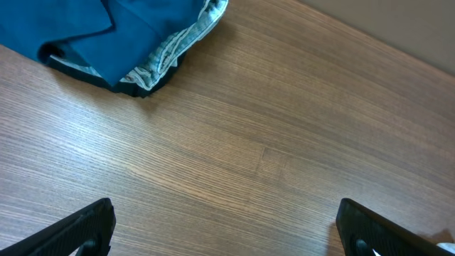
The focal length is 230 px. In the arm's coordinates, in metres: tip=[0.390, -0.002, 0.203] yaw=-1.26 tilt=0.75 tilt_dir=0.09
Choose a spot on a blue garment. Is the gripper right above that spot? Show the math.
Blue garment: pixel (98, 27)
Where the gripper would land: (191, 197)
Offset right in the picture: about -0.105 m
Offset up in the picture: about 0.158 m
Picture right, in the arm's axes = (cos(yaw), sin(yaw)) = (cos(-1.26), sin(-1.26)) = (0.306, -0.952)
Picture up, in the arm's axes = (-sin(yaw), cos(yaw)) = (0.952, 0.306)
Move = offset right * picture right + offset up * picture up = -0.105 * (0.306, -0.952) + 0.158 * (0.952, 0.306) = (0.118, 0.148) m
New position = tip + move = (0.390, -0.002) + (0.118, 0.148) = (0.508, 0.146) m
Length of the move = sqrt(0.118^2 + 0.148^2) = 0.189 m
Lined up (within 0.02 m)? 0.189 >= 0.02, so no
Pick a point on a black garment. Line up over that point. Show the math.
Black garment: pixel (126, 88)
Where the gripper would land: (191, 197)
Offset right in the picture: about -0.090 m
Offset up in the picture: about 0.131 m
Picture right, in the arm's axes = (cos(yaw), sin(yaw)) = (cos(-1.26), sin(-1.26)) = (0.306, -0.952)
Picture up, in the arm's axes = (-sin(yaw), cos(yaw)) = (0.952, 0.306)
Move = offset right * picture right + offset up * picture up = -0.090 * (0.306, -0.952) + 0.131 * (0.952, 0.306) = (0.097, 0.126) m
New position = tip + move = (0.390, -0.002) + (0.097, 0.126) = (0.487, 0.124) m
Length of the move = sqrt(0.097^2 + 0.126^2) = 0.159 m
Already lined up (within 0.02 m)? 0.159 >= 0.02, so no
